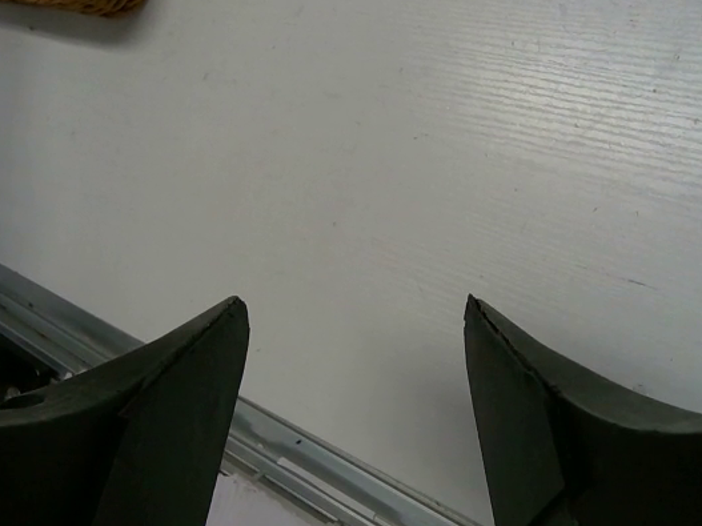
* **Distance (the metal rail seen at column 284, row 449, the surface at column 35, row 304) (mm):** 271
